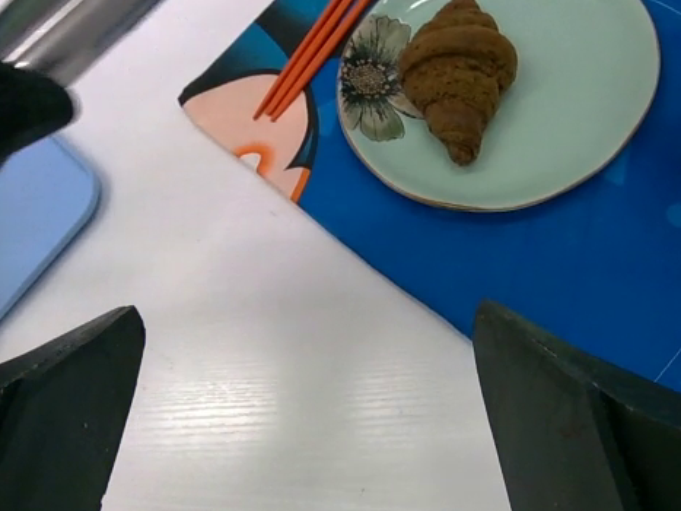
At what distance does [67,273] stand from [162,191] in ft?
0.316

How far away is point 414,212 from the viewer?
36.5cm

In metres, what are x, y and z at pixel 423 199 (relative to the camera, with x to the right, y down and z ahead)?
(0.050, -0.034, 0.346)

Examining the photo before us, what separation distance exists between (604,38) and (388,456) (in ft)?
0.932

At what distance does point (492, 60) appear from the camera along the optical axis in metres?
0.341

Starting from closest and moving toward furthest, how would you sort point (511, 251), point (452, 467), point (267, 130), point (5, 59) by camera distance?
1. point (5, 59)
2. point (452, 467)
3. point (511, 251)
4. point (267, 130)

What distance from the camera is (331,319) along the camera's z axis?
0.363 meters

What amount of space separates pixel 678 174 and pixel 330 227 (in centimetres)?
20.7

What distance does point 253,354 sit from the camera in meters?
0.370

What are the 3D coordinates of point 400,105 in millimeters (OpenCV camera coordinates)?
(40, -101, 388)

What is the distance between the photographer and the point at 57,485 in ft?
0.340

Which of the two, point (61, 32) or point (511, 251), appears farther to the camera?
point (511, 251)

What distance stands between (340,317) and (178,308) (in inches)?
4.62

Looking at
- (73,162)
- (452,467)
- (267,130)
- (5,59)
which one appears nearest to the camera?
(5,59)

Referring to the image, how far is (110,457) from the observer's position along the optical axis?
12.7 cm

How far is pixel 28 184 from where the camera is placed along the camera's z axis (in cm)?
47.6

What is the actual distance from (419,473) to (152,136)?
320 millimetres

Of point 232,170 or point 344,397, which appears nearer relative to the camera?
point 344,397

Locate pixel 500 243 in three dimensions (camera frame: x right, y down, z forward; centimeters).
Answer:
(9.5, -0.7, 34.3)

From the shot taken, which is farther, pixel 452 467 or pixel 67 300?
pixel 67 300

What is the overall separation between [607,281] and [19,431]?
0.303 meters

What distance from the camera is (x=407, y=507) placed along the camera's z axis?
0.315 metres

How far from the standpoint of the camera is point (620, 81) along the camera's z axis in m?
0.343
